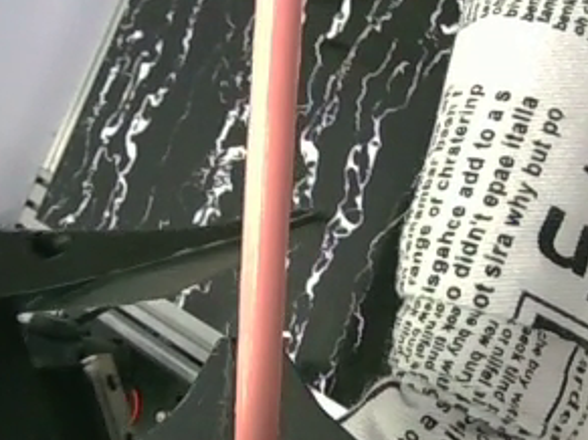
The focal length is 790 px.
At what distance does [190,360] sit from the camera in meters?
0.708

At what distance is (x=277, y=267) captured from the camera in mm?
96

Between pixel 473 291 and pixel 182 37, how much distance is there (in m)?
0.700

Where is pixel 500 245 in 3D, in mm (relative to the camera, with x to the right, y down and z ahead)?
(41, 5, 160)

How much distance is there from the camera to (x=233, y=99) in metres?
0.751

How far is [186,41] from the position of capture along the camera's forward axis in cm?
80.9

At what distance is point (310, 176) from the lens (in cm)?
67.9

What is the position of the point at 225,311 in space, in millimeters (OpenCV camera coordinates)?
(-61, 81, 692)

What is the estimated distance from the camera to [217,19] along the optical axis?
0.792 meters

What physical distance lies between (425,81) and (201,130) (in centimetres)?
23.3

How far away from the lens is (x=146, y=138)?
2.646ft

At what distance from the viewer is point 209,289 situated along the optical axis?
2.324ft

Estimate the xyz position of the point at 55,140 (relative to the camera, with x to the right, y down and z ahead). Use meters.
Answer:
(-0.272, -0.090, 0.892)

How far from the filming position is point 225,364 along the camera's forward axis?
4.74 inches
